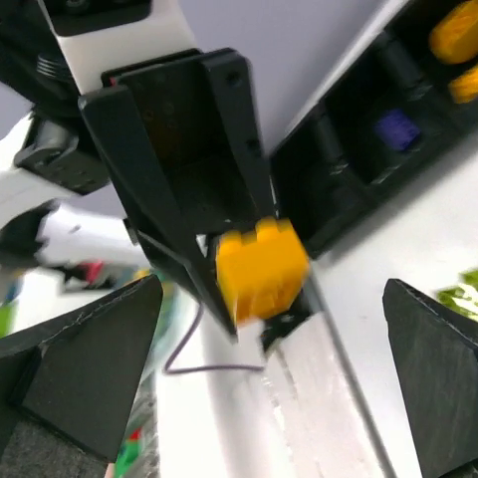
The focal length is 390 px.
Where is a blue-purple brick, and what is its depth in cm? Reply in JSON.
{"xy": [394, 130], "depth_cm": 50.5}
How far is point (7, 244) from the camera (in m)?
0.445
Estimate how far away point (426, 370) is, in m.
0.103
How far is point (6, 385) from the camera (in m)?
0.069
